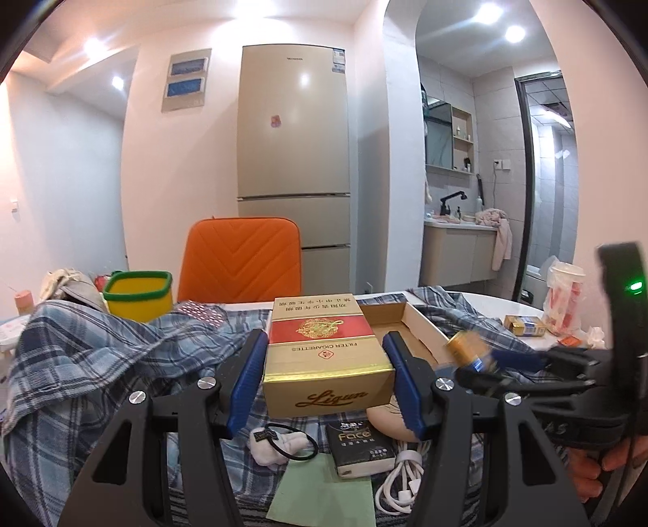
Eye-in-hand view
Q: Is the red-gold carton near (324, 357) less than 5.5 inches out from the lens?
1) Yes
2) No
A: 1
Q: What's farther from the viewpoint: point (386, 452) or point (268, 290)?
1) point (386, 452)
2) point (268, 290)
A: 2
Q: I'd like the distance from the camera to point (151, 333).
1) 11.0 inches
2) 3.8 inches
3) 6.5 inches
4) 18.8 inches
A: 1
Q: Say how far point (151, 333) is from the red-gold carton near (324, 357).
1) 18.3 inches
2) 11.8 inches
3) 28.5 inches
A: 2
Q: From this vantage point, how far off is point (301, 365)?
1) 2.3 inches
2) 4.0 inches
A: 2
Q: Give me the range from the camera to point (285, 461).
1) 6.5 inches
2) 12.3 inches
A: 1
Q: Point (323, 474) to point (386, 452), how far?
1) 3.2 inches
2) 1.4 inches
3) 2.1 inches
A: 3
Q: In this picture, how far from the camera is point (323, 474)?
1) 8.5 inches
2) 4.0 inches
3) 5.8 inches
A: 3
